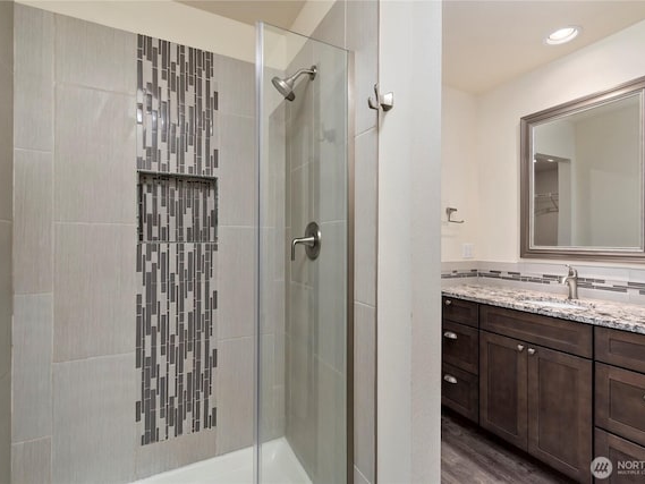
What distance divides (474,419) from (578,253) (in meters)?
1.24

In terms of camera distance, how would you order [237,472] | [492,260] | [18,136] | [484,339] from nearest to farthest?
[18,136] → [237,472] → [484,339] → [492,260]

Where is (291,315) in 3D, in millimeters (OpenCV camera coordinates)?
(-104, 255, 1125)

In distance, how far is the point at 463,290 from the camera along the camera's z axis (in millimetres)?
2244

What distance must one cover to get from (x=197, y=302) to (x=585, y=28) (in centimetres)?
262

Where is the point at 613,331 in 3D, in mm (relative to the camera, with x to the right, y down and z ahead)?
(1259, 387, 1362)

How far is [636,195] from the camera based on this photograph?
1768 mm

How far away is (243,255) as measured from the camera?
1706 millimetres

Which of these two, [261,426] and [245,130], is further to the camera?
[245,130]

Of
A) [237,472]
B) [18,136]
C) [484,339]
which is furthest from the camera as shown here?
[484,339]

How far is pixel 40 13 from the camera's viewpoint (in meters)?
1.35

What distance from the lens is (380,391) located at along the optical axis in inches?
39.6

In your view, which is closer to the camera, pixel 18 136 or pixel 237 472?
pixel 18 136

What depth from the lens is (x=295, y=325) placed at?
113 centimetres

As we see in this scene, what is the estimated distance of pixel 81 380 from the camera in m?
1.41

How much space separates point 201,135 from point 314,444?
1.44 m

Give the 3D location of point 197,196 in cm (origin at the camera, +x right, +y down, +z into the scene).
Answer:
(-62, -23, 164)

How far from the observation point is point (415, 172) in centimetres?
90

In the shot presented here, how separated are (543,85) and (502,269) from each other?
1.34 metres

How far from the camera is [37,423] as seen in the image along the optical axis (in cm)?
134

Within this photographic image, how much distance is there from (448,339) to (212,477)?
5.24 feet

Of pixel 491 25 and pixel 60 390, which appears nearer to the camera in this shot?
pixel 60 390

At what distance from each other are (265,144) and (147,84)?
2.87 ft
